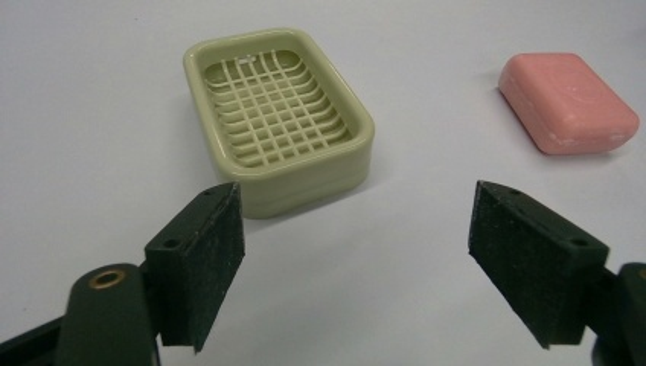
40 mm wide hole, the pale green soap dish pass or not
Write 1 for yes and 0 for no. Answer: 0
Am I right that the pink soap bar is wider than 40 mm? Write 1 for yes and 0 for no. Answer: 1
